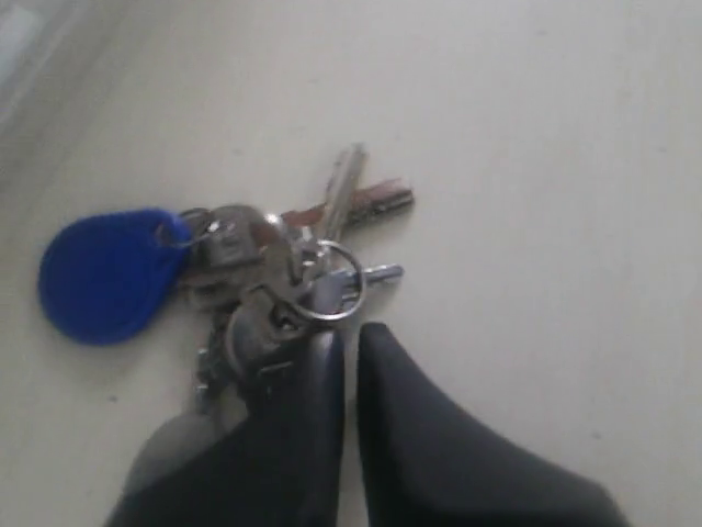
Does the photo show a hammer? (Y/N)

N

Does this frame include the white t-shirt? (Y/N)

N

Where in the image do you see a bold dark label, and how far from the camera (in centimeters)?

I can't find the bold dark label in this picture.

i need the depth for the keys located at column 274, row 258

Around 11.8 cm

